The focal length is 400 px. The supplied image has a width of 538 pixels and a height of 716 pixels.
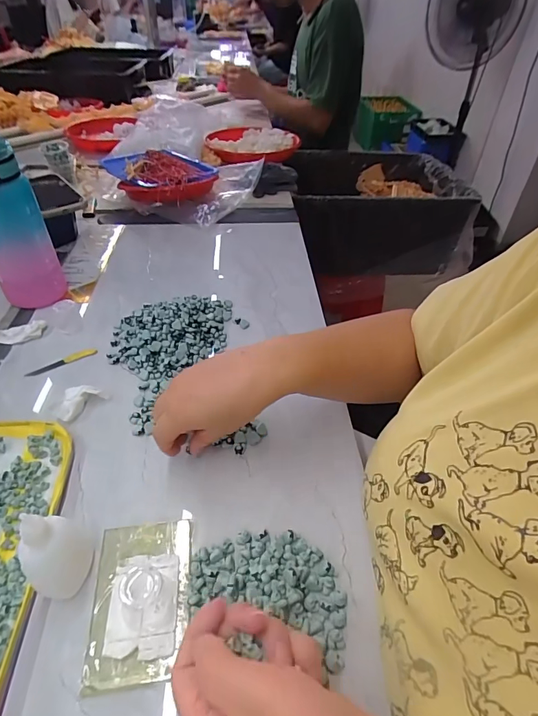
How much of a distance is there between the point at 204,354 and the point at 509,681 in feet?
1.291

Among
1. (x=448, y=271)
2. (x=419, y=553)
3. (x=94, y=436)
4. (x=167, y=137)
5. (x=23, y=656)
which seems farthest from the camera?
(x=448, y=271)

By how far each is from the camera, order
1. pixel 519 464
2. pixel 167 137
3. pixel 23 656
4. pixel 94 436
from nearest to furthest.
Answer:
pixel 519 464
pixel 23 656
pixel 94 436
pixel 167 137

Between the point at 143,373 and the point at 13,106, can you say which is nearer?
the point at 143,373

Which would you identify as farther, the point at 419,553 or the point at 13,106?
the point at 13,106

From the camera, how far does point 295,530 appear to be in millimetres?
343

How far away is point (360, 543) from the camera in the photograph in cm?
33.3

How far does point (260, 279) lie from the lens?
2.038ft

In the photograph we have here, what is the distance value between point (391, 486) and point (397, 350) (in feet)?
0.489

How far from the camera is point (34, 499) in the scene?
1.148ft

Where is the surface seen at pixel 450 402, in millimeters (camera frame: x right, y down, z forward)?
(115, 28, 256)

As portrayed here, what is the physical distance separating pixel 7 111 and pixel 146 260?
1054mm

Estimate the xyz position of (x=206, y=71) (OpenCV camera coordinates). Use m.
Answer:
(-0.307, -1.399, 1.966)

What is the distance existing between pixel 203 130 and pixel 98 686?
1.344m

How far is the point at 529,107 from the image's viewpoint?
204.2cm

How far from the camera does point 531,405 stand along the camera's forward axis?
0.209 m

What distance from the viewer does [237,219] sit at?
0.781m

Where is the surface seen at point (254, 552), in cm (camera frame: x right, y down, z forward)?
(-1.1, 15.6, 32.3)

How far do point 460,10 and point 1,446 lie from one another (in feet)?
8.710

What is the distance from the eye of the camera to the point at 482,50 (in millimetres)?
2148

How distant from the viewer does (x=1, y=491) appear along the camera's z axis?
35.1 cm

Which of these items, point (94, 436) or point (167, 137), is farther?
point (167, 137)

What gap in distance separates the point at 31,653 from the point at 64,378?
0.267 m
